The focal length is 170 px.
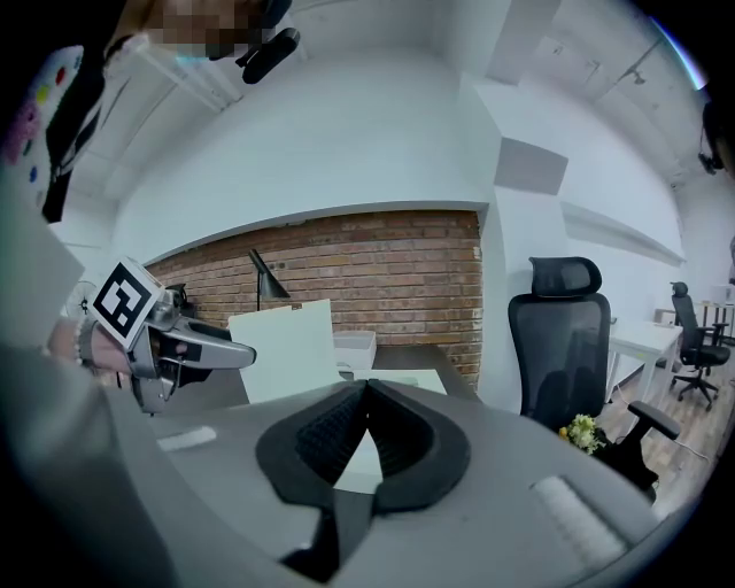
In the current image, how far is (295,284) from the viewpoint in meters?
0.928

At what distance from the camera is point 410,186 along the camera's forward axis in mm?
698

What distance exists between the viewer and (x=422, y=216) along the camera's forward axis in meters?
0.828

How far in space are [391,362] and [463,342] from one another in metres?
0.433

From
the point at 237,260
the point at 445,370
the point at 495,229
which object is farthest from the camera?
the point at 237,260

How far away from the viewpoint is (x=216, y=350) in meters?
0.149

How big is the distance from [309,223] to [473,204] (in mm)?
853

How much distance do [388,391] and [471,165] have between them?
1.021m

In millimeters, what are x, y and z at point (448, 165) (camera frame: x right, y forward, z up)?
(395, 672, 611)

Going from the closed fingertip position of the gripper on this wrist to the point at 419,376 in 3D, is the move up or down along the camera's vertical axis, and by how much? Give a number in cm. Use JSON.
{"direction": "down", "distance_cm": 17.5}

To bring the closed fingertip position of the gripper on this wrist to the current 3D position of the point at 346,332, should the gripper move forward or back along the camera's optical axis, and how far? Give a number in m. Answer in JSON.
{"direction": "forward", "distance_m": 0.740}

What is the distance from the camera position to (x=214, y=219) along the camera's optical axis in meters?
0.842

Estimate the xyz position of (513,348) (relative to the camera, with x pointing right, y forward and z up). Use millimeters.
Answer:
(627, 585, -232)

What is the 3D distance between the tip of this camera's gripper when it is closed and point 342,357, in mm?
528

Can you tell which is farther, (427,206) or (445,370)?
(427,206)

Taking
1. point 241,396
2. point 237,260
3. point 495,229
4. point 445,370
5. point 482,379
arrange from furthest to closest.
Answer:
point 237,260 → point 482,379 → point 495,229 → point 445,370 → point 241,396

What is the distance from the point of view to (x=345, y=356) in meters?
0.598

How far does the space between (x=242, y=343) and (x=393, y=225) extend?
0.832 m

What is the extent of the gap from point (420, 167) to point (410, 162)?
0.177 ft

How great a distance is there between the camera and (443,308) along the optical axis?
830mm

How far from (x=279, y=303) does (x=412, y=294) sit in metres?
0.744

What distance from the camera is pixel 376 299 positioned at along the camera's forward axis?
87.3cm

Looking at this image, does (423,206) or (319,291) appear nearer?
(423,206)

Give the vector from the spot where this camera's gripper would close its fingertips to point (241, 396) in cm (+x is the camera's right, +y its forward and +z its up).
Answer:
(-36.9, 30.8, -26.0)

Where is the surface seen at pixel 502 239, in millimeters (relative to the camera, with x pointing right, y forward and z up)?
(577, 603, 230)

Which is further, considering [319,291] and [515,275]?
[319,291]

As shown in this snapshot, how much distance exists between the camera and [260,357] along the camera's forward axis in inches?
8.18
